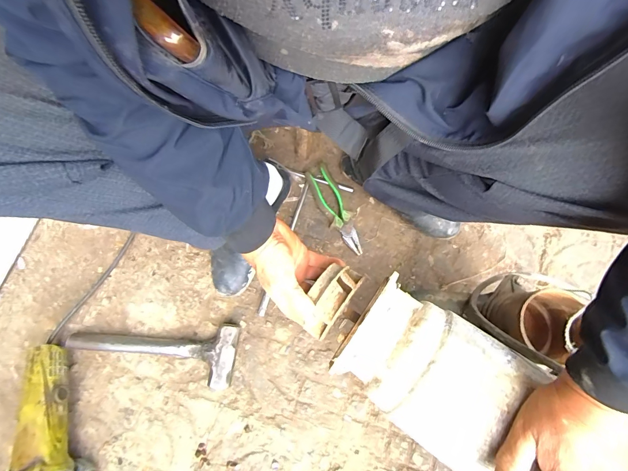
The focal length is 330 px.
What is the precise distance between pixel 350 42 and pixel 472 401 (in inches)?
13.44

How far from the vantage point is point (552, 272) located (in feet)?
2.08

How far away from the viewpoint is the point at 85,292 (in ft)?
2.04

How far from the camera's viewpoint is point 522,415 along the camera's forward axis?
0.31m

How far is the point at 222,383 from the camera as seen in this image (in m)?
0.55

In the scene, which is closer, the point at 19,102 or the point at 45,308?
the point at 19,102

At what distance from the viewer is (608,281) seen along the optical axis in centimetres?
27.0

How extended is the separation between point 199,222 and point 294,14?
22.7 centimetres

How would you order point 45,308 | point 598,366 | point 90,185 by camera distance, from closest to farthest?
1. point 598,366
2. point 90,185
3. point 45,308

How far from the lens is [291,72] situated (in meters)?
0.28

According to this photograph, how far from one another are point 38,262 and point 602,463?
87.5 cm

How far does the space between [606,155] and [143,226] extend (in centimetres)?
51.9

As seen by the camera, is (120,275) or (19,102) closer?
(19,102)

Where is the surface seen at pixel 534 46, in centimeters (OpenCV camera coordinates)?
(11.7, -10.0, 17.4)

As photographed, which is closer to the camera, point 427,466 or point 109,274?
point 427,466

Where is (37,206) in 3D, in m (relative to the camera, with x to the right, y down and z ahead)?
(-0.275, -0.029, 0.326)

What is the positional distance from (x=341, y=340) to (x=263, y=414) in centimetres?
30.6

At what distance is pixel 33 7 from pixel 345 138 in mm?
257

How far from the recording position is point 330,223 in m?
0.65

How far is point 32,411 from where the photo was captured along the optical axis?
0.51m

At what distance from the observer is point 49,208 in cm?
33.8

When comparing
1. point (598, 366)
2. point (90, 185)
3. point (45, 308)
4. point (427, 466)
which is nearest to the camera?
point (598, 366)

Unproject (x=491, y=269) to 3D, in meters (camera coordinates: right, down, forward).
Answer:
(0.342, 0.065, 0.633)
